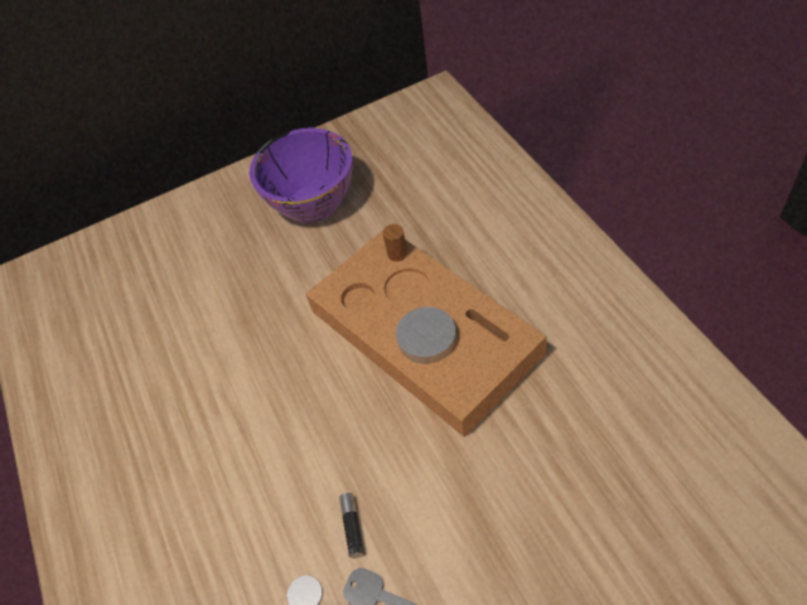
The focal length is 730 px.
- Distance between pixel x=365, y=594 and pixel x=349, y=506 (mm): 60 mm
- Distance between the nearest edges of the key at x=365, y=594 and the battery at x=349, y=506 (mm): 8 mm
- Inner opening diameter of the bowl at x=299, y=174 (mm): 86 mm
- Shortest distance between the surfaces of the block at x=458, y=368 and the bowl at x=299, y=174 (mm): 55 mm
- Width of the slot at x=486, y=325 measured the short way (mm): 9 mm
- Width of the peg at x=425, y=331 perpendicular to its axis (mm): 46 mm
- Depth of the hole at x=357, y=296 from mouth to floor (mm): 7 mm
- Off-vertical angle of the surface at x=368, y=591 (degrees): 90°
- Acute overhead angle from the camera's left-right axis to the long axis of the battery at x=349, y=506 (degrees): 78°
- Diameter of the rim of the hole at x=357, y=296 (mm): 28 mm
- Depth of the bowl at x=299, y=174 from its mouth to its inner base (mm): 50 mm
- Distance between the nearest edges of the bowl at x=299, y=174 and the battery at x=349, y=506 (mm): 258 mm
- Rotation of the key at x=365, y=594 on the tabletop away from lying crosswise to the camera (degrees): 23°
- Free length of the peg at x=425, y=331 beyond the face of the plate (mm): 11 mm
